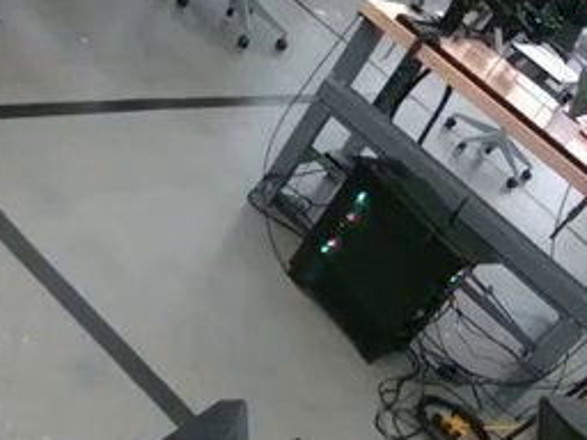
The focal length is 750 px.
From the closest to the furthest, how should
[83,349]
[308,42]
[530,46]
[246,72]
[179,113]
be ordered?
[83,349] → [530,46] → [179,113] → [246,72] → [308,42]

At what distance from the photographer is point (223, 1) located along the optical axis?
438.0 cm

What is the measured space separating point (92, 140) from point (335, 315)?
1006mm

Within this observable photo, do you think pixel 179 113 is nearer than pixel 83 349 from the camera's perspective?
No

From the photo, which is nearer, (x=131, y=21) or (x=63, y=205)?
(x=63, y=205)

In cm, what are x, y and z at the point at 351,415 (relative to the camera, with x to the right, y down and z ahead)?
(17.1, 57.4, 212.0)

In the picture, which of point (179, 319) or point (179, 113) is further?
point (179, 113)

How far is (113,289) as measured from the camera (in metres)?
2.017

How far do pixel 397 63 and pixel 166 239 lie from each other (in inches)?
46.38

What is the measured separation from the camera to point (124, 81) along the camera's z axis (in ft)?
9.934

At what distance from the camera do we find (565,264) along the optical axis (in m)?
2.443

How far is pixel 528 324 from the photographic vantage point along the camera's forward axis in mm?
2628

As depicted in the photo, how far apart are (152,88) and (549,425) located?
3123 mm

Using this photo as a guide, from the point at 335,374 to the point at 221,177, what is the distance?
95.3 centimetres

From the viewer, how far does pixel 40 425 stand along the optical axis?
155.7cm

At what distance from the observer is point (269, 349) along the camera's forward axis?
2.166 meters

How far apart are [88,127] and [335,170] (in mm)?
885

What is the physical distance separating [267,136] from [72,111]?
950mm

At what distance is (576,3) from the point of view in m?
2.696

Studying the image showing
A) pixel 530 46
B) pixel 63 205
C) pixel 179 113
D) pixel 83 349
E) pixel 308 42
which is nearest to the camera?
pixel 83 349

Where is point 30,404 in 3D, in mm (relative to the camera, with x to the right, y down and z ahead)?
(-570, 401, 1590)

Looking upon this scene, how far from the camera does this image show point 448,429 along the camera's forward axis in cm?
227.4

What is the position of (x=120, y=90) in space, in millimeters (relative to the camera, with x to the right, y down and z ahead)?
(-664, -491, 2948)
